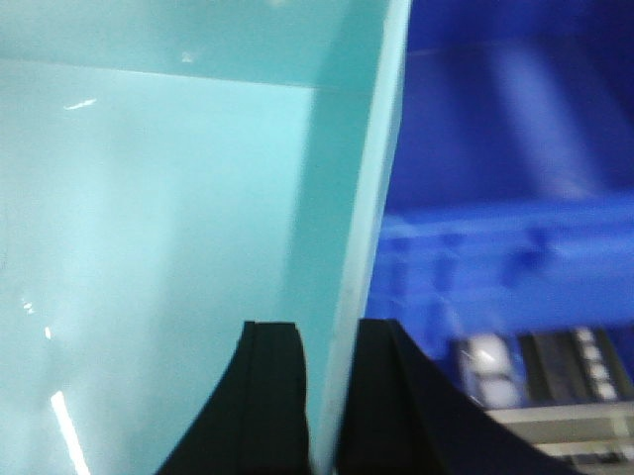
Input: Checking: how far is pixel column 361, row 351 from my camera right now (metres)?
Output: ~0.095 m.
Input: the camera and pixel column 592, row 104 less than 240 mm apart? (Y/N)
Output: N.
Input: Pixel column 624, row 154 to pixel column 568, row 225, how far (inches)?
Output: ~10.4 in.
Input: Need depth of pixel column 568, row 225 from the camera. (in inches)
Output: ~11.2 in.
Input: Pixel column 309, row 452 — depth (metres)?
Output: ~0.072 m.
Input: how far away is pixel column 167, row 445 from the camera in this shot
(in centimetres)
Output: ~19.1 cm.
